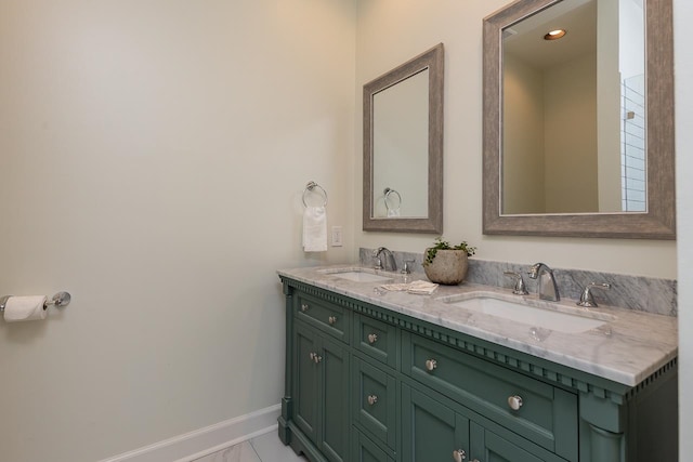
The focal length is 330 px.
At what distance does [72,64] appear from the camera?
4.46 feet

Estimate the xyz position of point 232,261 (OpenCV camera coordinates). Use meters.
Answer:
(-0.59, 0.16, 1.73)

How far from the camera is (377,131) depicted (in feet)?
6.52

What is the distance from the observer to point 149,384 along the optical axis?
154cm

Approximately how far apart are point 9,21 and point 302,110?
4.03ft

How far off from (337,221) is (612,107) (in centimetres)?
140

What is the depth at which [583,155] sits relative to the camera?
3.73ft

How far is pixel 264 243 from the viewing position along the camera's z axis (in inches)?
71.8

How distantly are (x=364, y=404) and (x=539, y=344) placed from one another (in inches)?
29.1

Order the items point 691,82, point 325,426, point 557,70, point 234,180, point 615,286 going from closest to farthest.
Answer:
1. point 691,82
2. point 615,286
3. point 557,70
4. point 325,426
5. point 234,180

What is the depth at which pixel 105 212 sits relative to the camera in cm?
143

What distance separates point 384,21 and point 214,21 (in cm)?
92

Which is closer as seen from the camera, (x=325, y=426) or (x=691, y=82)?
(x=691, y=82)

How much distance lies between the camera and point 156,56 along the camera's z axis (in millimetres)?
1536

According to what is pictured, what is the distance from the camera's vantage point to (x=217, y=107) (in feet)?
5.51

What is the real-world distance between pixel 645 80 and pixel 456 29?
0.79m

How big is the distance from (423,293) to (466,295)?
153 millimetres

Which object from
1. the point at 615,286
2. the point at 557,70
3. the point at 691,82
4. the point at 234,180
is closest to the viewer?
the point at 691,82

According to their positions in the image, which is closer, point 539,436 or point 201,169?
point 539,436

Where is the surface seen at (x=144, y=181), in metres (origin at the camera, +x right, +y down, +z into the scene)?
(-0.91, -0.22, 1.51)

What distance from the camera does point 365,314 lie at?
120 centimetres

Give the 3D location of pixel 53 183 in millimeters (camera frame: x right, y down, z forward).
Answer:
(-1169, -190, 1337)

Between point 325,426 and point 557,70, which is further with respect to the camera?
point 325,426
